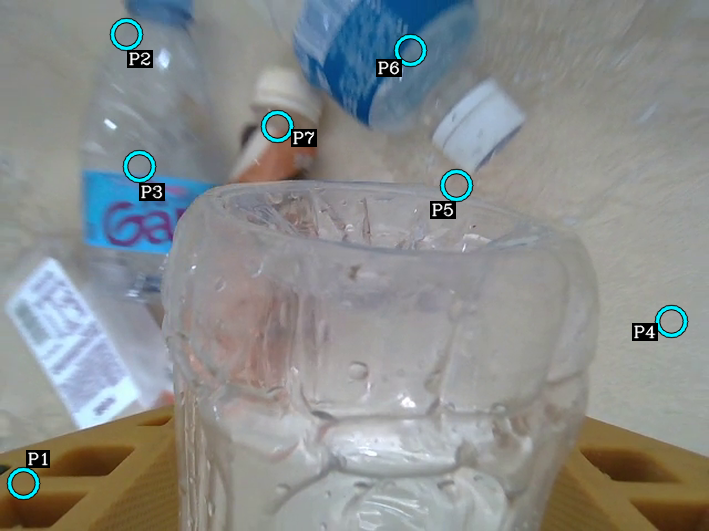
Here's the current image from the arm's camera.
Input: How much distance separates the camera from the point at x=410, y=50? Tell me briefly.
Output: Somewhere near 15.0 centimeters.
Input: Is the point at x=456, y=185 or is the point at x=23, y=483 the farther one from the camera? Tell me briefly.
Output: It would be the point at x=456, y=185.
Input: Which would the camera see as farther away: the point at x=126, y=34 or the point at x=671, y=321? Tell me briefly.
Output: The point at x=126, y=34 sits farther back.
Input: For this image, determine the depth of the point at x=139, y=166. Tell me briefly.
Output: Its depth is about 21.2 centimeters.
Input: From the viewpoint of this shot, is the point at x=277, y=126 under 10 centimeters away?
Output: No
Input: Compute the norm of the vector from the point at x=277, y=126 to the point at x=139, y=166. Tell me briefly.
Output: About 7.3 centimeters apart.
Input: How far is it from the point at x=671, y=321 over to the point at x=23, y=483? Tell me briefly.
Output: 22.2 centimeters
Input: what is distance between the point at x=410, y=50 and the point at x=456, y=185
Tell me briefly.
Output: It comes to 7.5 centimeters.
